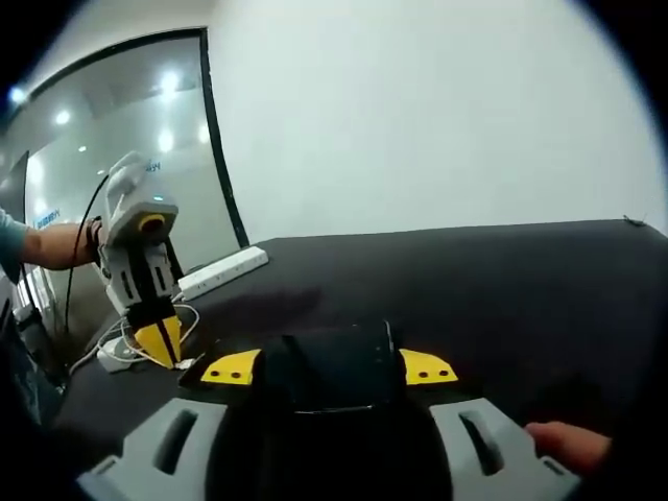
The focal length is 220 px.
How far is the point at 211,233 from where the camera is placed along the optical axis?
100.8cm

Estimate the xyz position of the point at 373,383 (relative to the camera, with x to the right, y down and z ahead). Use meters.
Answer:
(0.018, 0.059, 0.084)

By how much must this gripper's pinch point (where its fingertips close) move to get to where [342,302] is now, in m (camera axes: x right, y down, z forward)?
(-0.002, -0.011, 0.058)

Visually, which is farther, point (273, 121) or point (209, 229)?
point (209, 229)

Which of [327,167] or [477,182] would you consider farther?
[327,167]

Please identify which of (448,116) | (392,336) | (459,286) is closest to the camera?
(392,336)

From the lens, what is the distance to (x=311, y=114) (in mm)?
470

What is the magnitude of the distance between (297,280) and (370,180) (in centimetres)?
25.7

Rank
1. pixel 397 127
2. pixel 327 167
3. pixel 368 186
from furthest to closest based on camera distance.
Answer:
pixel 327 167 → pixel 368 186 → pixel 397 127

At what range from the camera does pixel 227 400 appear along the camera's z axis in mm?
54

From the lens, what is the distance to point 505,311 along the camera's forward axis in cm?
11.3

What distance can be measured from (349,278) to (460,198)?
229mm

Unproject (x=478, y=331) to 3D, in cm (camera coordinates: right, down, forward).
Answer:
(9.1, 5.1, 11.0)

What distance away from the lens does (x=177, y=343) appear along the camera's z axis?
164mm

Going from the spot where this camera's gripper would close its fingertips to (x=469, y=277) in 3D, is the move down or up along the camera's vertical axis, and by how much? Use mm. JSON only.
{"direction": "up", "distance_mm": 31}

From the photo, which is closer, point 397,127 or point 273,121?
point 397,127

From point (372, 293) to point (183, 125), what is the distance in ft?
4.146

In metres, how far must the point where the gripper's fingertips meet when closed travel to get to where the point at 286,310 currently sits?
0.087

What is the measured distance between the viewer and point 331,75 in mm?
379

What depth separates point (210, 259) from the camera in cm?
100.9

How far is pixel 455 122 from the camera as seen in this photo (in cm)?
26.3

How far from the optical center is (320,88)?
415 mm

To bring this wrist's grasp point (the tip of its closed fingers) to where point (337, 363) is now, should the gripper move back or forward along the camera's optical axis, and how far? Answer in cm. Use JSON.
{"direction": "back", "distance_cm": 2.4}

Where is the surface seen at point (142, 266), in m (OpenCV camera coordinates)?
(-0.190, 0.016, 0.160)

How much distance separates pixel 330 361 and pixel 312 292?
0.492ft

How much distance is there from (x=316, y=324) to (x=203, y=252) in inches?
41.03

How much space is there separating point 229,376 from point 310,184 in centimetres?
55.6
